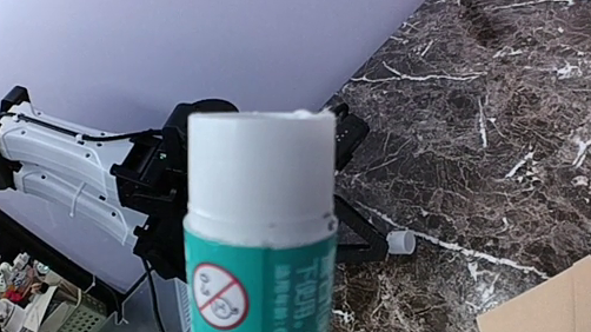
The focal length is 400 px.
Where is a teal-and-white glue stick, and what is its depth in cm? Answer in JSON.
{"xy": [260, 224], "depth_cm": 5.1}
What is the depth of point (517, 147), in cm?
35.7
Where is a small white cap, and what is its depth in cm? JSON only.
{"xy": [260, 167], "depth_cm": 5.0}
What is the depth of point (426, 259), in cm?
36.5
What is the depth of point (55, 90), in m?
0.616
